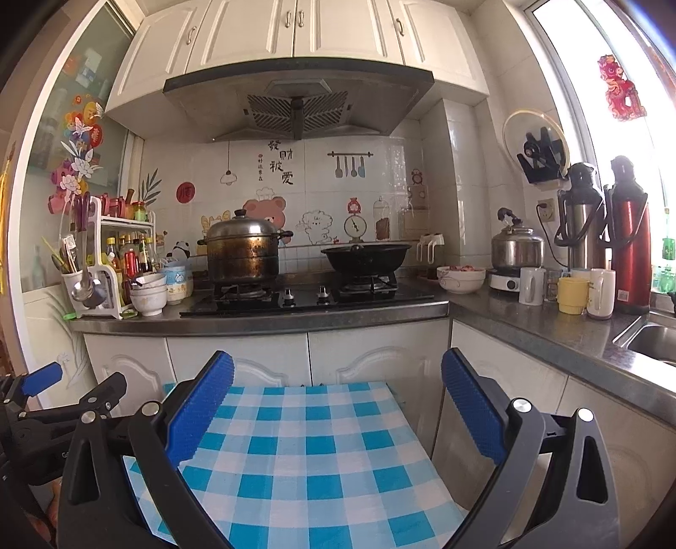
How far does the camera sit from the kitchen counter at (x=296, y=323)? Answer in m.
0.624
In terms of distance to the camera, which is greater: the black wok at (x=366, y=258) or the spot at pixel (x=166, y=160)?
spot at pixel (x=166, y=160)
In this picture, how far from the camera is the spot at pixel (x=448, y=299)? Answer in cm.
70.1
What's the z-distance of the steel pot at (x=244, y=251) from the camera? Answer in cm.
76.3
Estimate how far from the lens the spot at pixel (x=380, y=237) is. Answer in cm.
119.3
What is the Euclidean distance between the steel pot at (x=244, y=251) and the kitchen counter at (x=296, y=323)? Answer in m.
0.303
